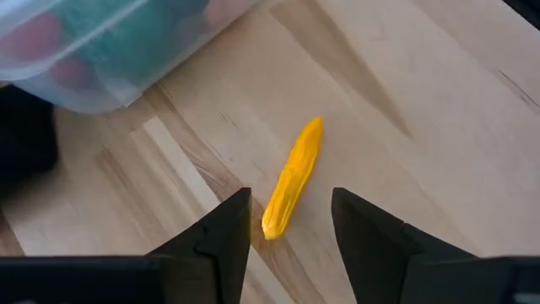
Query: Sideways adjustment for the yellow-orange stick at [297, 171] in centimeters?
Result: 0.2 right
Query: Report the distance the yellow-orange stick at [297, 171] lies ahead of the fingertips along the gripper's heading. Answer in centimeters. Digits only.
Result: 2.7
